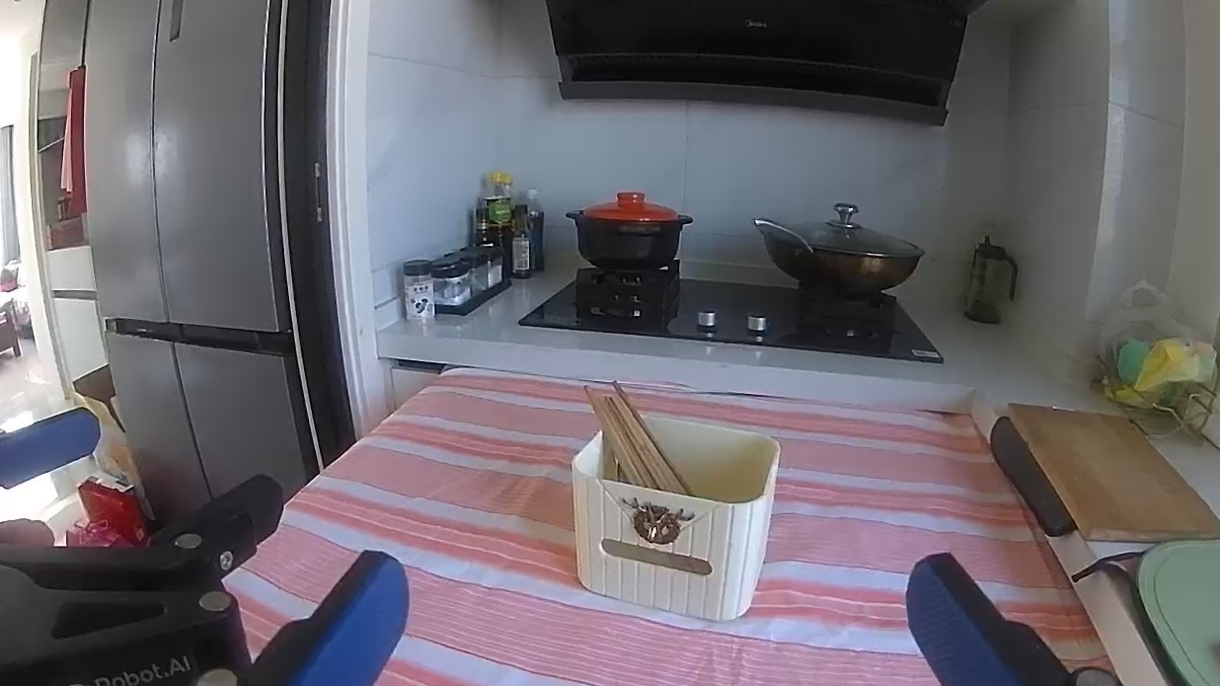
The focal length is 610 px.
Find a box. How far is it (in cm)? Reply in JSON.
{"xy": [678, 554], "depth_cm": 47.3}
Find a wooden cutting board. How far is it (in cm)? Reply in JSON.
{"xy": [1117, 487], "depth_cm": 53.2}
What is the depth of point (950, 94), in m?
1.196
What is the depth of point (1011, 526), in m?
0.605
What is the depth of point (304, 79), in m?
0.783
